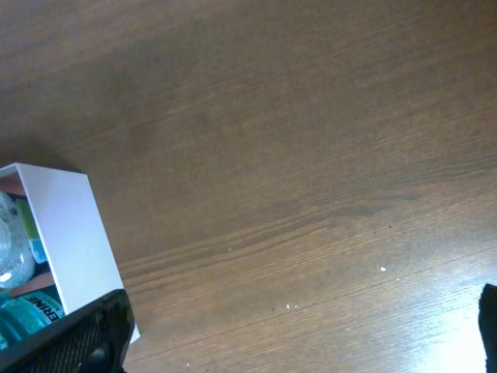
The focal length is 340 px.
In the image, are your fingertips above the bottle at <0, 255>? no
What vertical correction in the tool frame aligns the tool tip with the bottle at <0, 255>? down: 8.5cm
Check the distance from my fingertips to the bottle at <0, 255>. 27.9cm
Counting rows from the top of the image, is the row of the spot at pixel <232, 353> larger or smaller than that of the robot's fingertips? larger
